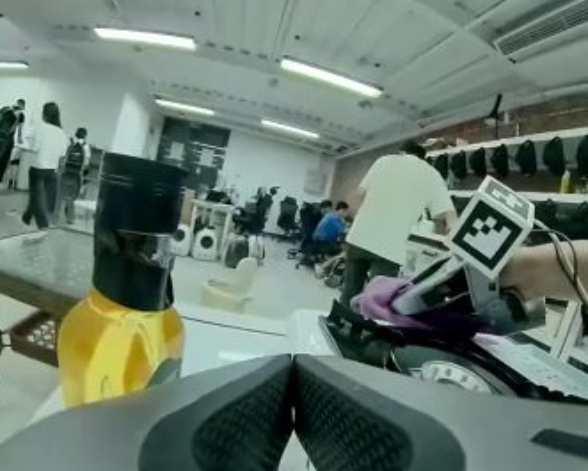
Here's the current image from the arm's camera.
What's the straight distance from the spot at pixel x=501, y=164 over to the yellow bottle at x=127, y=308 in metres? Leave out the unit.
2.50

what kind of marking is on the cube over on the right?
it has a blocky black and white square pattern, like a printed tracking marker.

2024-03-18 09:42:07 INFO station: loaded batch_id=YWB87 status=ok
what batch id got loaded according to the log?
the batch id that was loaded is YWB87.

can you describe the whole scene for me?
it's a wide, fisheye-style view of a busy indoor workspace with long ceiling lights and several people standing or sitting around. a yellow bottle with a black top is close up on the left, and on the right a hand-held device with a patterned cube is touching some purple cloth. dark gripper fingers show along the bottom edge.

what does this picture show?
it shows a gripper's view of a lab-like room with people in the background, a yellow bottle on the left and a device holding purple cloth on the right.

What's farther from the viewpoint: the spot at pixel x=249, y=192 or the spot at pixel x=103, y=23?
spot at pixel x=249, y=192

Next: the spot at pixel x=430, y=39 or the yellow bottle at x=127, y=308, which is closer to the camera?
yellow bottle at x=127, y=308

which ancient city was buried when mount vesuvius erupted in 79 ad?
pompeii (along with herculaneum)

